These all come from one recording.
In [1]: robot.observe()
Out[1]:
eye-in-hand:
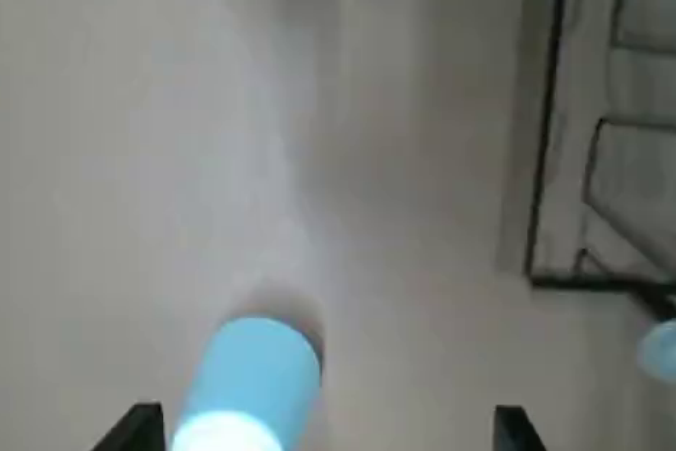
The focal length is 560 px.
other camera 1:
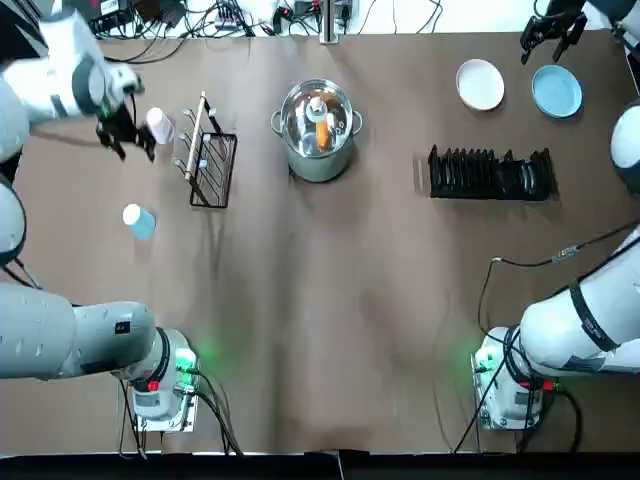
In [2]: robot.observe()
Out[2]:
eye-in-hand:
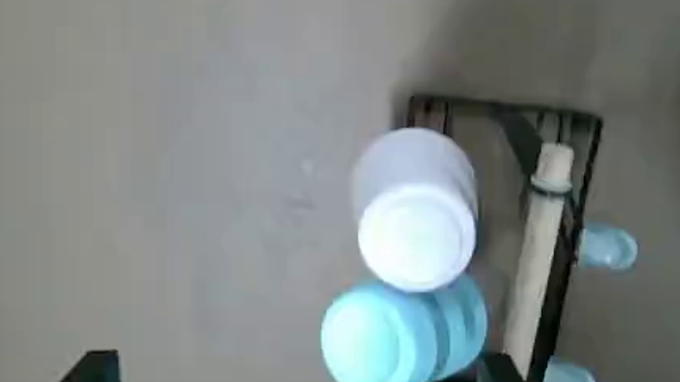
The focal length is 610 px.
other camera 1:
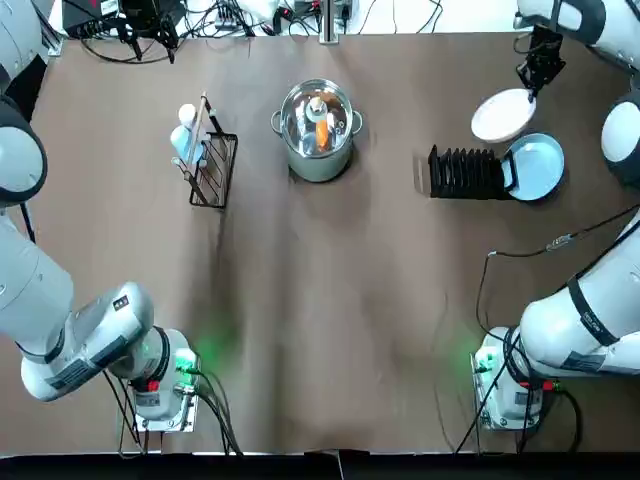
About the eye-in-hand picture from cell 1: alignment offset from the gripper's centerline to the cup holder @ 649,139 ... right 16 centimetres, up 8 centimetres
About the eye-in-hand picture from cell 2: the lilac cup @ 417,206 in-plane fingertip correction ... right 4 centimetres, up 1 centimetre
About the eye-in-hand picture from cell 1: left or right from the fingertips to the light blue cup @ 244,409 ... left
